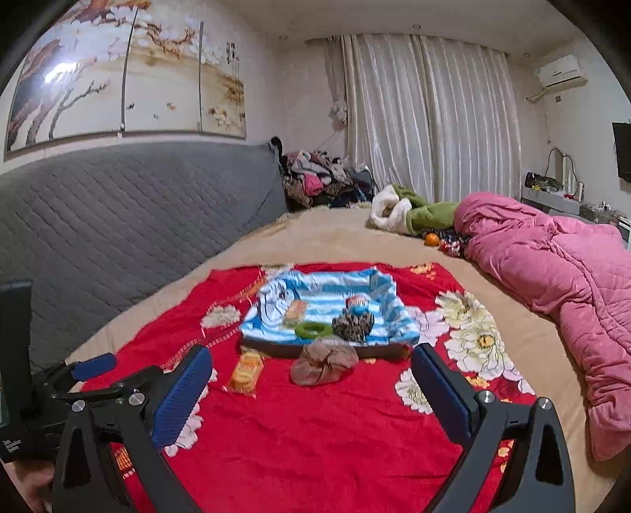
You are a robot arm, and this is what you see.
- which farther the spot at column 158, row 242 or the spot at column 230, row 103: spot at column 230, row 103
- which farther the spot at column 254, row 316 or the spot at column 276, row 129: spot at column 276, row 129
- which farther the spot at column 172, row 216 or the spot at column 399, row 82: spot at column 399, row 82
- range the spot at column 158, row 242 to the spot at column 230, row 103 (feet): 4.5
- spatial distance the spot at column 172, row 216 to the spot at column 276, row 129 (feet): 6.3
- distance camera to the spot at column 325, row 103 (feet): 7.7
- dist the spot at column 254, row 316 to the spot at column 325, row 103 (feet): 9.3
